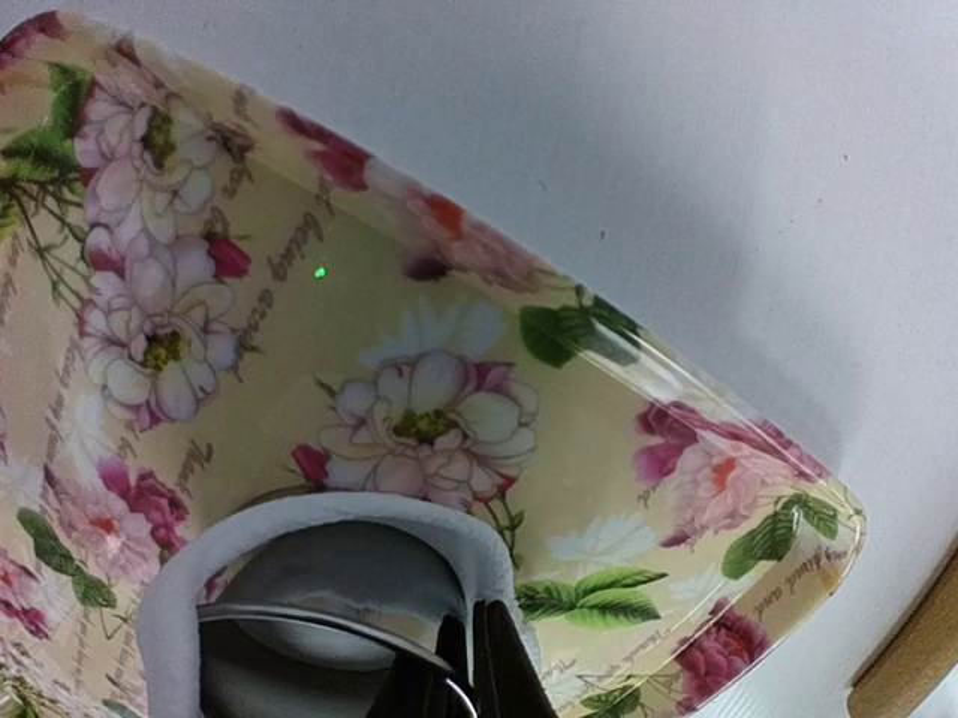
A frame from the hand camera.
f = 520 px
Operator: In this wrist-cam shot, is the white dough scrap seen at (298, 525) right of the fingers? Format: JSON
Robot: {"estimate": false}
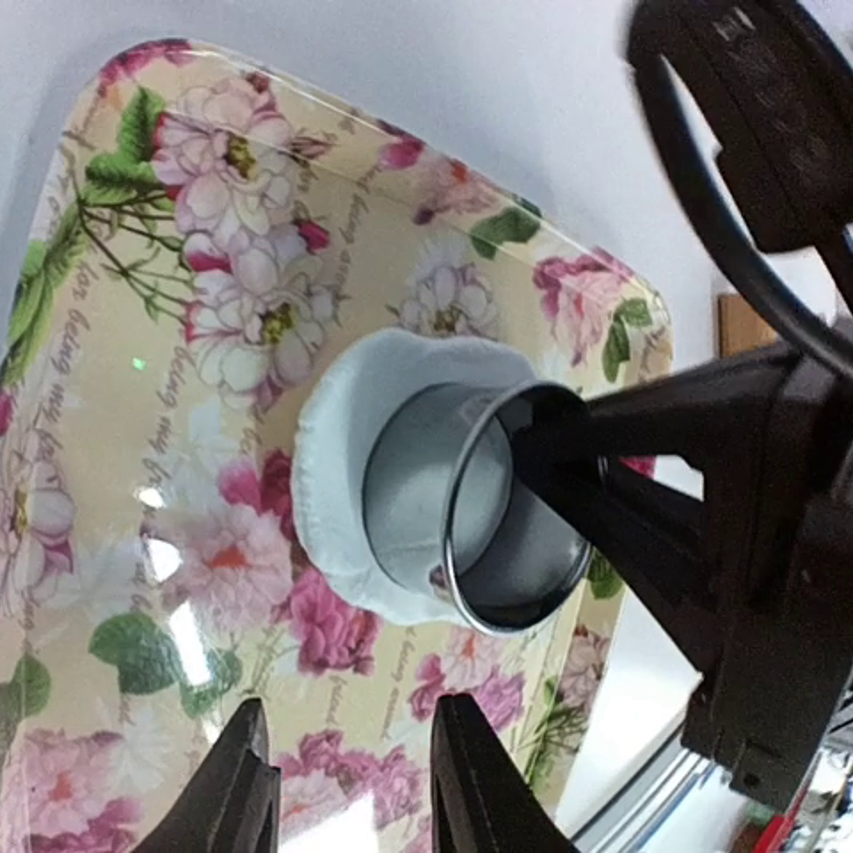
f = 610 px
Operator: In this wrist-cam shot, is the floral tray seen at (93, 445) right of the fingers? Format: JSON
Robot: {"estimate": false}
